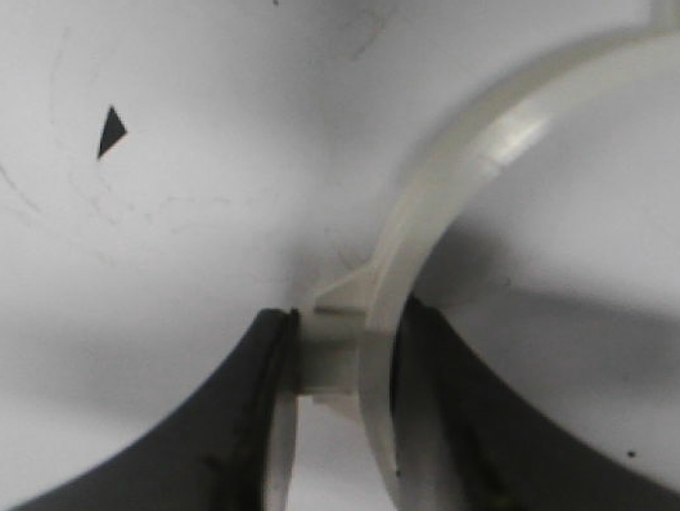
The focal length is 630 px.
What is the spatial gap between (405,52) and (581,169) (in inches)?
1.66

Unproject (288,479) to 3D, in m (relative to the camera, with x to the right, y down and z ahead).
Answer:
(-0.009, 0.039, 0.114)

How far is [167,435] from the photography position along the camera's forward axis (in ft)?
0.26

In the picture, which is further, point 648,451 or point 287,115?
point 648,451

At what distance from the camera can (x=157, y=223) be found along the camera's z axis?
130 mm

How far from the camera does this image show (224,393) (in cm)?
9.0

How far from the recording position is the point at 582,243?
5.11 inches

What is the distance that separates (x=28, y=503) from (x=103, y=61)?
8.5cm

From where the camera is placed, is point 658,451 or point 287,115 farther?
point 658,451

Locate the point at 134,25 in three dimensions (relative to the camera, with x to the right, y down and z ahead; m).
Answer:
(-0.039, -0.044, 0.118)

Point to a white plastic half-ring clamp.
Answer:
(473, 170)

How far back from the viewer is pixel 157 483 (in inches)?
2.60

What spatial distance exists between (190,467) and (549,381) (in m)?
0.09

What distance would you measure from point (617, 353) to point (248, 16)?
103mm

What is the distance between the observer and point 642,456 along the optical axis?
146mm

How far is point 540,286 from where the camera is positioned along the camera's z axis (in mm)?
133

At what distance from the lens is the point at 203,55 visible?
119 mm
